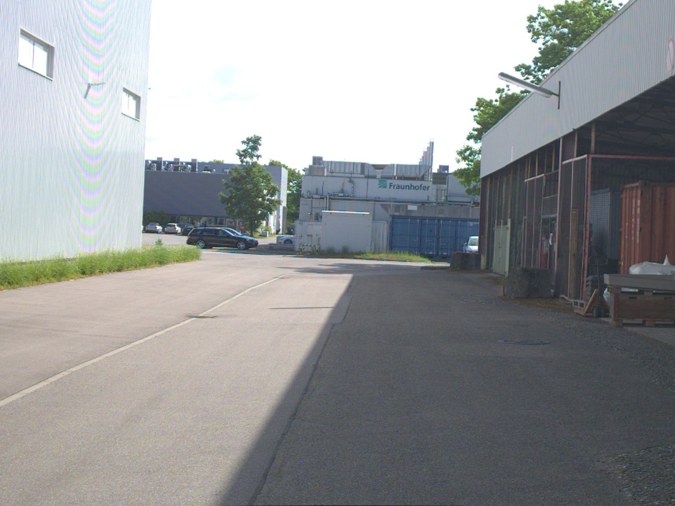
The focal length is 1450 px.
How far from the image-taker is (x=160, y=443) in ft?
34.1

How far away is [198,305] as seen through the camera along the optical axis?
28641 millimetres

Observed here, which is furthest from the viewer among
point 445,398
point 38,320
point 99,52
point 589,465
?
point 99,52

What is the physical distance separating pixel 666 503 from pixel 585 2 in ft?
199

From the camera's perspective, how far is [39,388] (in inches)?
538

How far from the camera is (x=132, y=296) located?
29748 millimetres

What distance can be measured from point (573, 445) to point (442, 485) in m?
2.14

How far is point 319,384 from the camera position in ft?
46.9

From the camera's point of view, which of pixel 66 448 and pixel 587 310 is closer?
pixel 66 448

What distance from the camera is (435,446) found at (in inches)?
410

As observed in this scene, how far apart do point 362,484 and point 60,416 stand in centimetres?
383

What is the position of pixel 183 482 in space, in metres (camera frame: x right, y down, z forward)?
(-0.94, 1.39, 8.83)

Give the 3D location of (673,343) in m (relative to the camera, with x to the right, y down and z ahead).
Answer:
(4.82, 1.29, 20.71)

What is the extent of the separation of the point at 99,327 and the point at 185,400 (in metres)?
8.73

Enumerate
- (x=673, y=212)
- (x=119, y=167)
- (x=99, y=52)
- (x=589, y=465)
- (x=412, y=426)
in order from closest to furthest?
(x=589, y=465) < (x=412, y=426) < (x=673, y=212) < (x=99, y=52) < (x=119, y=167)

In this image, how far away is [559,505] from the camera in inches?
322

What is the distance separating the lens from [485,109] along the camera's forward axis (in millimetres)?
71393

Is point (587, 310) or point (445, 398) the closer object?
point (445, 398)

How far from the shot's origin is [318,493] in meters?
8.54

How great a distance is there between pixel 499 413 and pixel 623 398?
6.54 ft

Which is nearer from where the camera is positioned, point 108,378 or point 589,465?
point 589,465

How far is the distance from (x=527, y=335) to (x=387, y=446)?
37.2ft

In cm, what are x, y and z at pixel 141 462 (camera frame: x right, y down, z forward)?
(-129, 138, 954)
